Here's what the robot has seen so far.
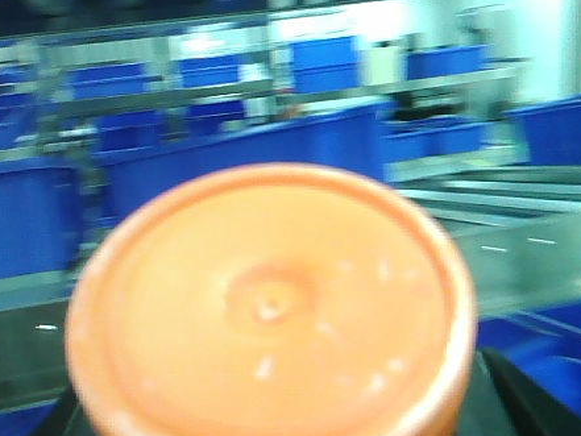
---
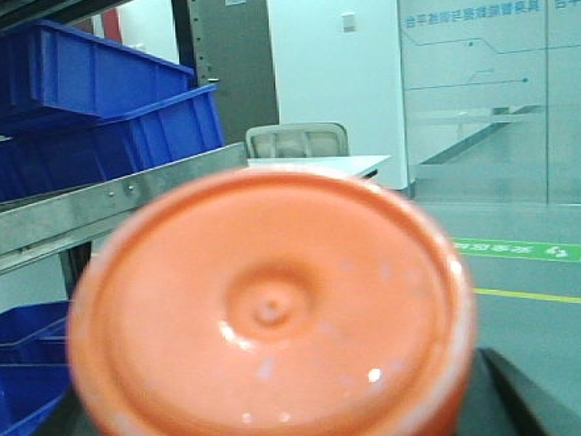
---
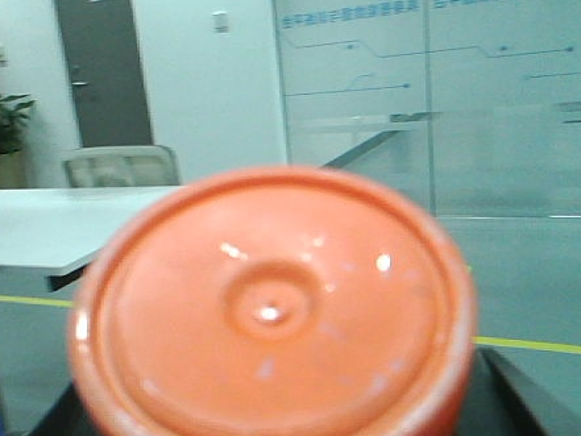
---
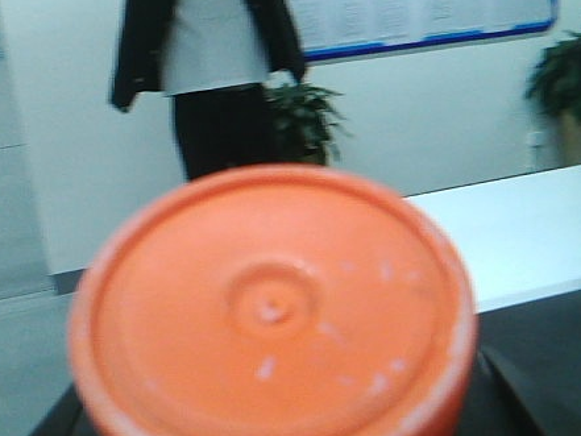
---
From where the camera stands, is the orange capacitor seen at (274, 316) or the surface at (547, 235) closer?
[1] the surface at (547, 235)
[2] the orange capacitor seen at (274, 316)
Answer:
2
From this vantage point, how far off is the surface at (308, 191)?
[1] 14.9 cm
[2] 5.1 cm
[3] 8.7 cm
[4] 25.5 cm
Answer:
3
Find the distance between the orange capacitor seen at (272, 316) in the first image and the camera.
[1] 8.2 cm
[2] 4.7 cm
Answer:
1
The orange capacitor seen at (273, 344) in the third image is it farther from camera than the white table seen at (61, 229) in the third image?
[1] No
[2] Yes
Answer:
1
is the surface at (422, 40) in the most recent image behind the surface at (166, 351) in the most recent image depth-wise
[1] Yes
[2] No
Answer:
1
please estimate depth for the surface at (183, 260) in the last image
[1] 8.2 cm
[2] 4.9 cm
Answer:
1
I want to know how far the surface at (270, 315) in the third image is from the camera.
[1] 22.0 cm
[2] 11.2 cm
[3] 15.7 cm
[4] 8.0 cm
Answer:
4
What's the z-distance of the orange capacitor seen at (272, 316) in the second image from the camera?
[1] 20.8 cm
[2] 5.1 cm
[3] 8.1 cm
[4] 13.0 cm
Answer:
3
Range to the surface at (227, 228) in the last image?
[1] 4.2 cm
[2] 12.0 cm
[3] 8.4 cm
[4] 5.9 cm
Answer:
3
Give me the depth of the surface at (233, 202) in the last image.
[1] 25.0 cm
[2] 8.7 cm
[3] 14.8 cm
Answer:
2
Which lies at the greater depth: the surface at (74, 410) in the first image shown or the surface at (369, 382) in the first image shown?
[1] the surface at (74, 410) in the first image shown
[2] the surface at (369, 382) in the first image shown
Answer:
1
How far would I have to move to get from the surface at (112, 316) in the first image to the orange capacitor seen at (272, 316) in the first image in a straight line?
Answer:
2.1 cm
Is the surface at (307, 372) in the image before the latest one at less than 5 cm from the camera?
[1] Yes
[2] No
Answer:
2
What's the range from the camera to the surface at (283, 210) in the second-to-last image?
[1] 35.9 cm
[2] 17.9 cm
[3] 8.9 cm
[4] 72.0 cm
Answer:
3
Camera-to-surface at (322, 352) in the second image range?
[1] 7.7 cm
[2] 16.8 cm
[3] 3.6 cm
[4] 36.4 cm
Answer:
1
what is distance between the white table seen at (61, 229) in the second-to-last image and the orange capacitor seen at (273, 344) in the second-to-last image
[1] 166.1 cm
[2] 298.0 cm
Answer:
1
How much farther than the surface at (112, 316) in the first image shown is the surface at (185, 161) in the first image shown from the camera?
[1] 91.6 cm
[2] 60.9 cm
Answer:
1
